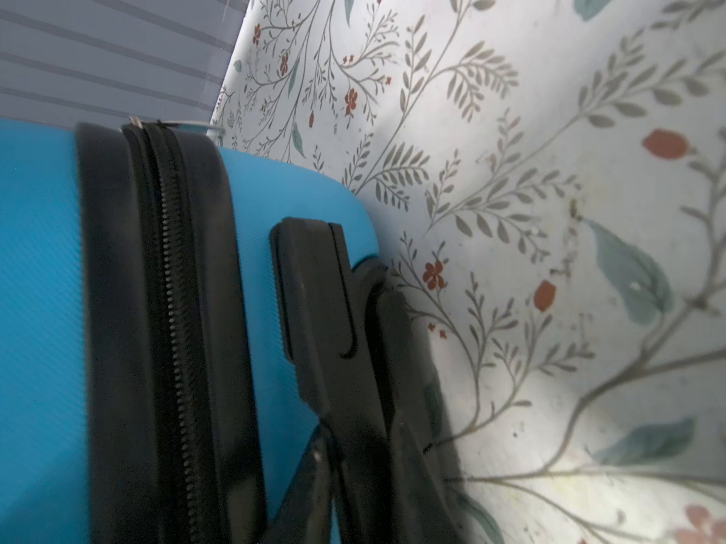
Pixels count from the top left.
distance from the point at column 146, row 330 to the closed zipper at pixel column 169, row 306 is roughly 7 mm
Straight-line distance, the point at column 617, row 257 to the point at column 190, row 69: 507 mm.
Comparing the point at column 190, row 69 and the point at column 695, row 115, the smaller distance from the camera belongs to the point at column 695, row 115.
